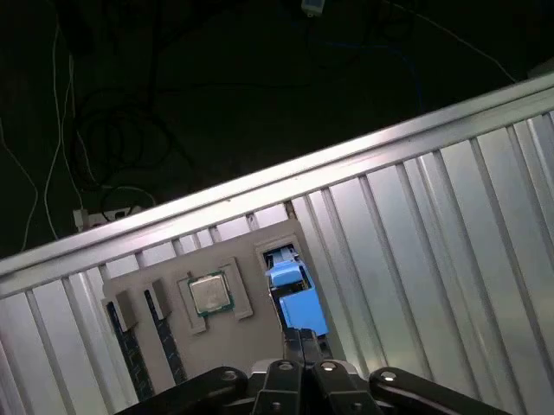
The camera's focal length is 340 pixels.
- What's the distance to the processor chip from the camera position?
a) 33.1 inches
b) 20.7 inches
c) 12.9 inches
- c)
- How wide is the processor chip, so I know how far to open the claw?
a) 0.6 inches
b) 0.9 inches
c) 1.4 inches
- c)
